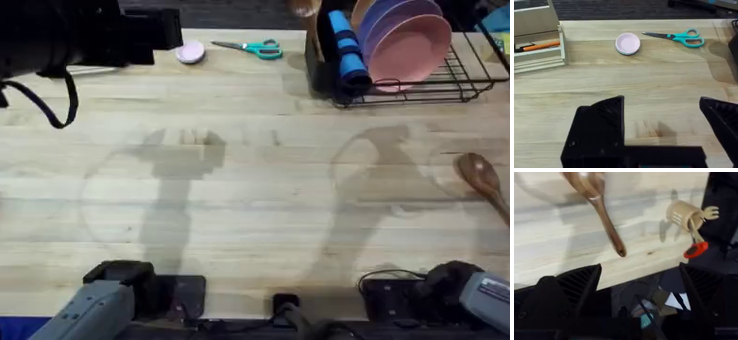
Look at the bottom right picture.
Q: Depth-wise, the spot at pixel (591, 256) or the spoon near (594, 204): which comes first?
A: the spoon near (594, 204)
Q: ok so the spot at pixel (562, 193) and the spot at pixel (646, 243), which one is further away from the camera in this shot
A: the spot at pixel (646, 243)
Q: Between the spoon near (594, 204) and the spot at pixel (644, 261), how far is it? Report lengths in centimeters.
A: approx. 21.6 centimetres
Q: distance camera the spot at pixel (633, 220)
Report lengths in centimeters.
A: approx. 39.6 centimetres
